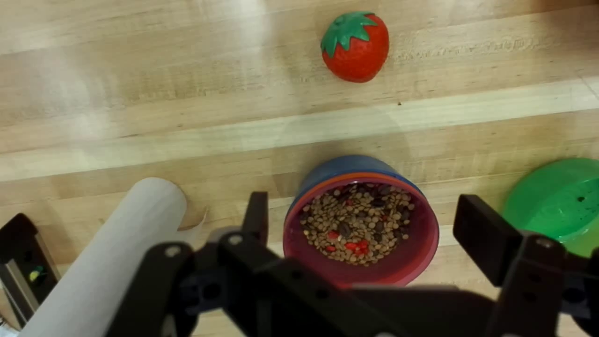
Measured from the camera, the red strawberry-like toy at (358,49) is 21.0 cm away.
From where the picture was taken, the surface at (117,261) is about 22.5 cm away.
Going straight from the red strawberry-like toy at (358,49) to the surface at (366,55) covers 0.7 cm.
